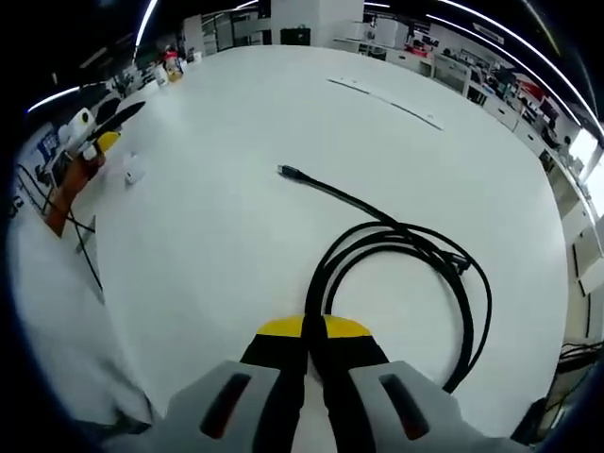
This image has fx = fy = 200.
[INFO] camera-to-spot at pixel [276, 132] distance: 0.253 m
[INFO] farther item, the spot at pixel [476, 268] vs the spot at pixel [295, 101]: the spot at pixel [295, 101]
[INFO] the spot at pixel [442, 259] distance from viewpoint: 0.152 m
